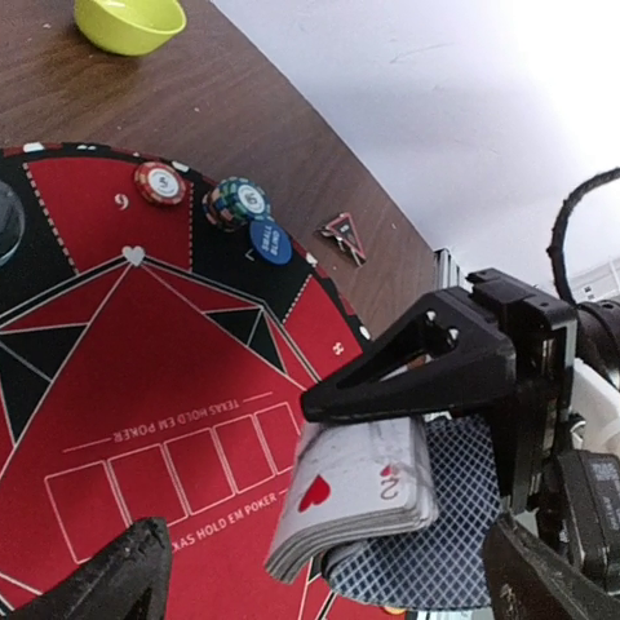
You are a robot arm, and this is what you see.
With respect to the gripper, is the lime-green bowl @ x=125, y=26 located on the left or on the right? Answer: I'd say left.
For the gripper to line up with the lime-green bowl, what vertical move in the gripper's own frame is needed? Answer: 0.192 m up.
